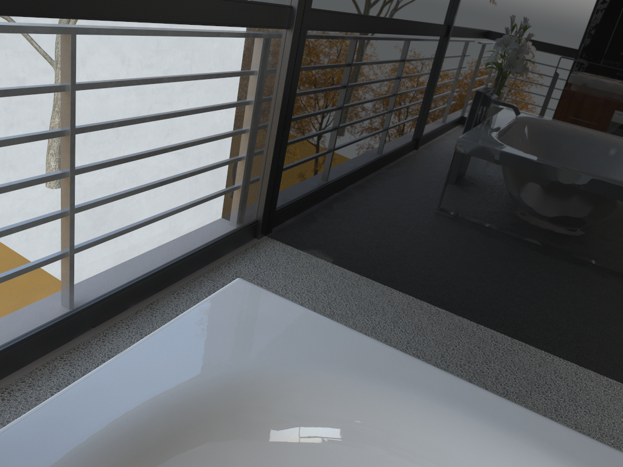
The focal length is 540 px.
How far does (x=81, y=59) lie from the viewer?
2.84 m

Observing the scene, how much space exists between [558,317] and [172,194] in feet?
7.92

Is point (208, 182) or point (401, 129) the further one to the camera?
point (208, 182)

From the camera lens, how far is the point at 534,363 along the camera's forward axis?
83.8 inches

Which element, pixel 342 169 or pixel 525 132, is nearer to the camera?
pixel 525 132

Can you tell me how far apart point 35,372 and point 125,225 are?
1.72 meters

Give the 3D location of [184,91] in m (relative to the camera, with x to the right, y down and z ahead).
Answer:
(-0.81, -0.87, 3.44)

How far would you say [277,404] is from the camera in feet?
3.28

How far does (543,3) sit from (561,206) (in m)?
0.73

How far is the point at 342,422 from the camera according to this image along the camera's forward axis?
1.01 m

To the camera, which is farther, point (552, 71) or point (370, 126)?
point (370, 126)

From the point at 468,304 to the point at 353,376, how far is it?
1391mm

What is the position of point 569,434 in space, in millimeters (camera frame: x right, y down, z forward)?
(489, 392, 1024)

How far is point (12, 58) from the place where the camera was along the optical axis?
2591 mm

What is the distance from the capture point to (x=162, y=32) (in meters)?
4.66

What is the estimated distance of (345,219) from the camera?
97.4 inches

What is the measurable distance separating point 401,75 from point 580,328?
1.23m

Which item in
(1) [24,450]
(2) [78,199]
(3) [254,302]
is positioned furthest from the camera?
(2) [78,199]

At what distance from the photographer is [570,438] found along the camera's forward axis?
101 centimetres

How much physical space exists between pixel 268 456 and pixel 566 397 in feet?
4.66

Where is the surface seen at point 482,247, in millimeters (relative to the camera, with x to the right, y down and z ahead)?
(704, 78, 2218)

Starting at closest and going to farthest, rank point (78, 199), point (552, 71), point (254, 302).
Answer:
point (254, 302) → point (552, 71) → point (78, 199)

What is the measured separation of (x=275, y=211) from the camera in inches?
104
